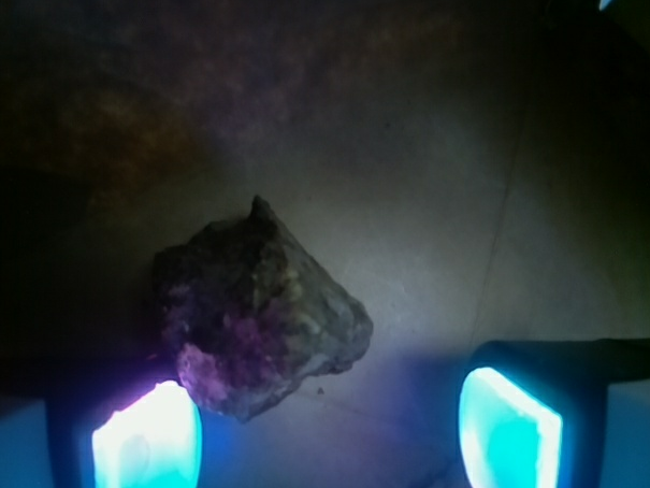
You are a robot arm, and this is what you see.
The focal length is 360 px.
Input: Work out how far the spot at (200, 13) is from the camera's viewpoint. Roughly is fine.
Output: Approximately 9 cm.
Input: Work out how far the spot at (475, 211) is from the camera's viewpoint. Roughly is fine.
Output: Approximately 10 cm.
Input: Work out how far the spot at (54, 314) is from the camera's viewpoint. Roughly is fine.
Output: Approximately 8 cm.
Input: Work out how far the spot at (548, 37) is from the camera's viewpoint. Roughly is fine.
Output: Approximately 10 cm.
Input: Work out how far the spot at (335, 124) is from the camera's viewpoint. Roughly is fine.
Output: Approximately 9 cm.
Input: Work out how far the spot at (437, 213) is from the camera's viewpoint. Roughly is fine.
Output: Approximately 10 cm.
